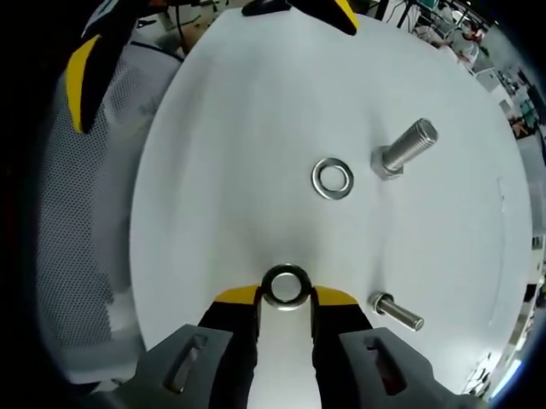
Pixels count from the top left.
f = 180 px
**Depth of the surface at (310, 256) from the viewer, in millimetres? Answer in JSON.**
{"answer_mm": 131}

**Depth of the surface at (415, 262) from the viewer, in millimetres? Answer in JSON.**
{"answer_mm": 126}

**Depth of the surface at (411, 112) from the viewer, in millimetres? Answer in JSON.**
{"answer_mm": 152}

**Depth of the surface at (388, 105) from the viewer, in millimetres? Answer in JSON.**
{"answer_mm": 153}

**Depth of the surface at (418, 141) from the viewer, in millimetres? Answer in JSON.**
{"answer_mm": 85}

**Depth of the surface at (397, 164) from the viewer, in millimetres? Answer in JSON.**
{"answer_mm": 119}

